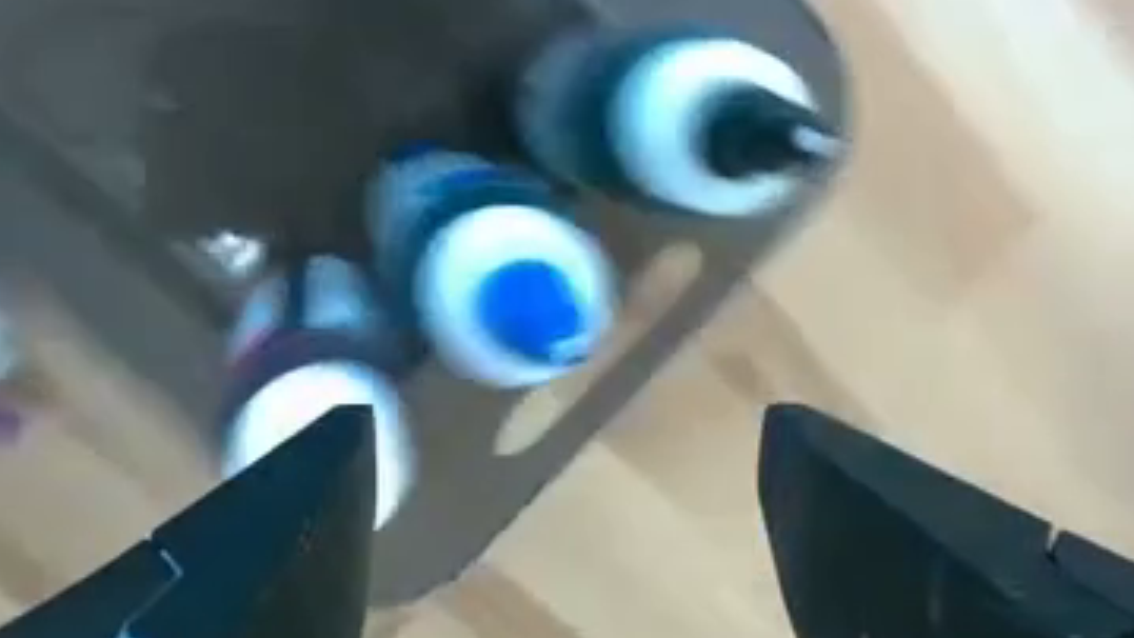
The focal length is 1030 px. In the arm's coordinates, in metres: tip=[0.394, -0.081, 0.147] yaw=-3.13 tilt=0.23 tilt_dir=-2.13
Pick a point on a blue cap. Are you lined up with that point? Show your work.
Blue cap: pixel (506, 295)
Spot straight below the gripper: (509, 330)
Gap right in the image ≈ 0.000 m
Gap up in the image ≈ 0.006 m
Image right, in the arm's axes = (cos(yaw), sin(yaw)) = (cos(-3.13), sin(-3.13)) = (-1.000, -0.012)
Image up, in the arm's axes = (-sin(yaw), cos(yaw)) = (0.012, -1.000)
Move = gap right * image right + gap up * image up = 0.000 * (-1.000, -0.012) + 0.006 * (0.012, -1.000) = (0.000, -0.006) m
Target = tip + move = (0.394, -0.081) + (0.000, -0.006) = (0.394, -0.087) m
Length of the move = sqrt(0.000^2 + (-0.006)^2) = 0.006 m
Lined up (within 0.02 m)? 0.006 < 0.02, so yes
